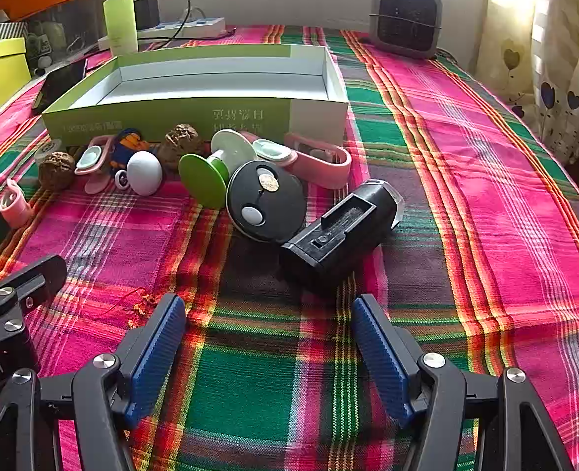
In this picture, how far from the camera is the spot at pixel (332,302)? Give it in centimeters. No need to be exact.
Looks like 13 cm.
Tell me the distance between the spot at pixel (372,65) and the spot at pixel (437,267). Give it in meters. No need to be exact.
Close to 0.31 m.
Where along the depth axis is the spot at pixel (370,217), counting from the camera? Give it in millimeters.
About 134 mm from the camera.
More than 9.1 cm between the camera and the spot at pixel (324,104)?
Yes.
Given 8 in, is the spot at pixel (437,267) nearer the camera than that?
Yes.
